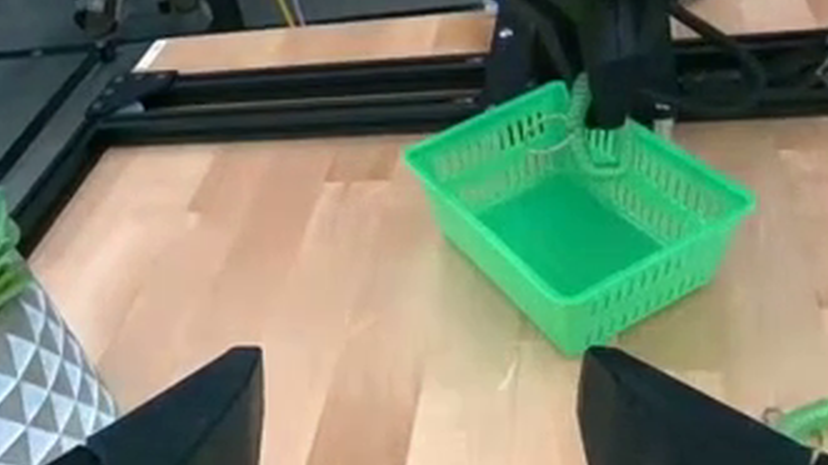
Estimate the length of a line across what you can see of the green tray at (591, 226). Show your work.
Physical size ≈ 14.9 cm
Opposite edges: (492, 111), (682, 296)
Size in pixels = √((682 − 492)² + (296 − 111)²) = 265 px
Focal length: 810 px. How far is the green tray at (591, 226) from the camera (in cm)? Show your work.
Depth = focal length × physical size ÷ size in pixels = 810 × 14.9 ÷ 265 = 45.5 cm
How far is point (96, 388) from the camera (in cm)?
37.1
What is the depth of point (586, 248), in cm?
45.2
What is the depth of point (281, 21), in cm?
267.5
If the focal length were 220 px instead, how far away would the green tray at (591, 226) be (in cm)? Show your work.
Depth = focal length × physical size ÷ size in pixels = 220 × 14.9 ÷ 265 = 12.4 cm
